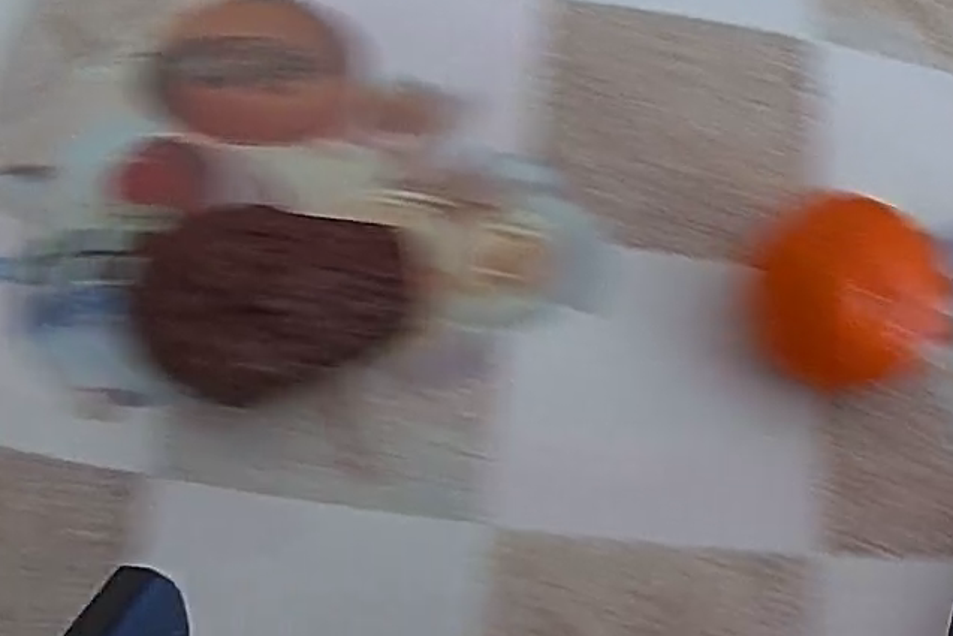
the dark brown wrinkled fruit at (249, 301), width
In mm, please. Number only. 33
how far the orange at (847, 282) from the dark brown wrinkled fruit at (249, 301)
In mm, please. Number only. 106
